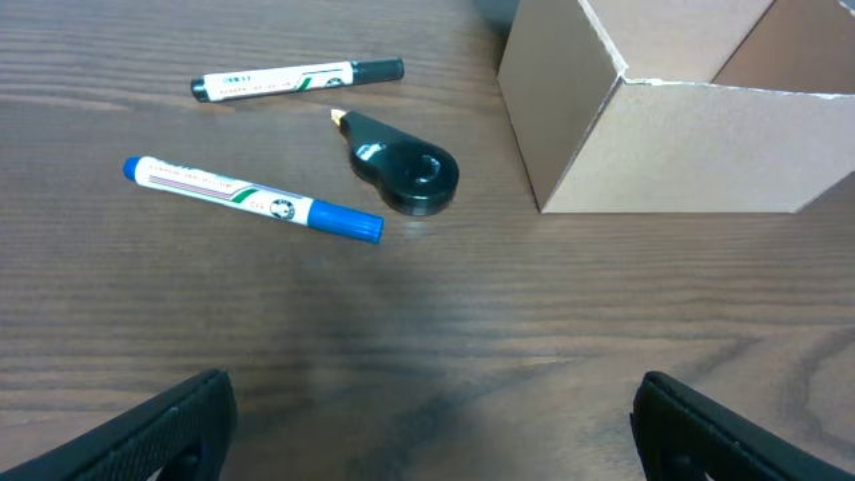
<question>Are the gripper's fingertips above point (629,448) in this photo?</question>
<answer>yes</answer>
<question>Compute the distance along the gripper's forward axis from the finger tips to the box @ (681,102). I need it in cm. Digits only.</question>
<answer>13.4</answer>
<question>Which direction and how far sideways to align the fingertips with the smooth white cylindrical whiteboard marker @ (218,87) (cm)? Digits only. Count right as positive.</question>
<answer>-13.2</answer>
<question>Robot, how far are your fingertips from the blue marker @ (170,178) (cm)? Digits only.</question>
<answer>19.8</answer>
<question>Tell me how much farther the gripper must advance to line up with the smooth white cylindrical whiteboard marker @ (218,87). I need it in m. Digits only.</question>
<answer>0.212</answer>
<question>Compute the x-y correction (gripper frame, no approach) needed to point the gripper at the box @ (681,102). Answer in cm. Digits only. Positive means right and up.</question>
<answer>+11.5, +4.3</answer>
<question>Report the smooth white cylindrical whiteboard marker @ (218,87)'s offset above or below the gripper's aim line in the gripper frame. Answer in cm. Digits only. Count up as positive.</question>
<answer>+4.0</answer>
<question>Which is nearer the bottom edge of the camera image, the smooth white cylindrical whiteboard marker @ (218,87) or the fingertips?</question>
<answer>the fingertips</answer>
